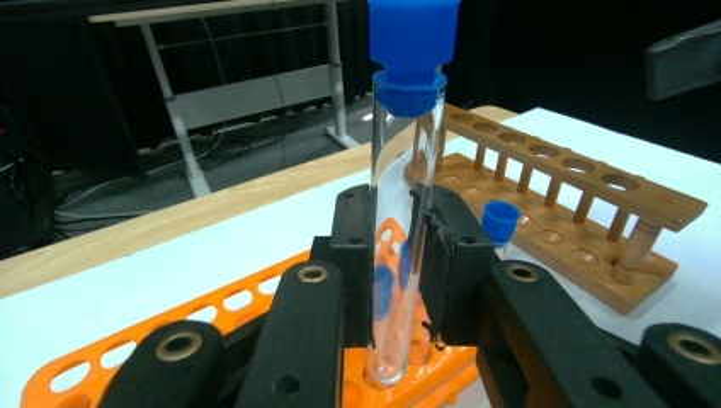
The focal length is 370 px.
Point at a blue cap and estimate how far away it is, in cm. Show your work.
Location: (502, 215)
Edges: (483, 218), (513, 228)
Size in pixels = sqrt((513 - 483)^2 + (228 - 218)^2) = 32 px
Actual size ≈ 1.4 cm
Distance = focal length * actual size / size in pixels = 370 * 1.4 / 32 = 16.2 cm
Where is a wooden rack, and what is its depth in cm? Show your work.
Location: (609, 262)
Edges: (536, 257), (577, 153)
Size in pixels = sqrt((577 - 536)^2 + (257 - 153)^2) = 112 px
Actual size ≈ 9.0 cm
Distance = focal length * actual size / size in pixels = 370 * 9.0 / 112 = 29.7 cm
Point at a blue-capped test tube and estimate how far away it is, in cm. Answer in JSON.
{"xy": [412, 22], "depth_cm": 5.4}
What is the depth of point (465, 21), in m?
1.35
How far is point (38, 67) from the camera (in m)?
1.34
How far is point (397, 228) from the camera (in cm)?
7.7
